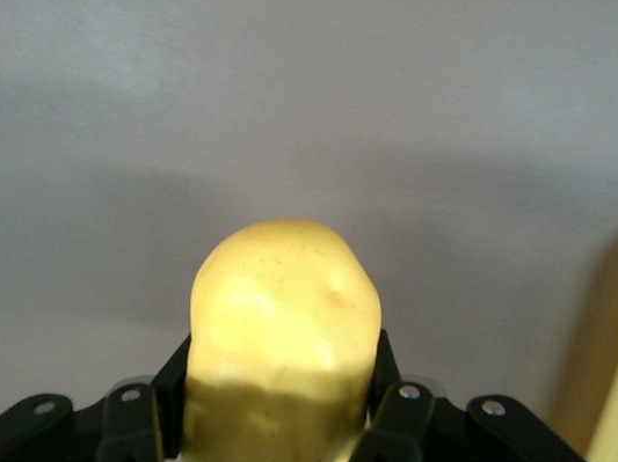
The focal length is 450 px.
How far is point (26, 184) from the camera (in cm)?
27.0
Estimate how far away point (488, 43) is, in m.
0.244
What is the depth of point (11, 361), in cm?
29.2
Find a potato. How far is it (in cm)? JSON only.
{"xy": [286, 309], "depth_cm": 12.4}
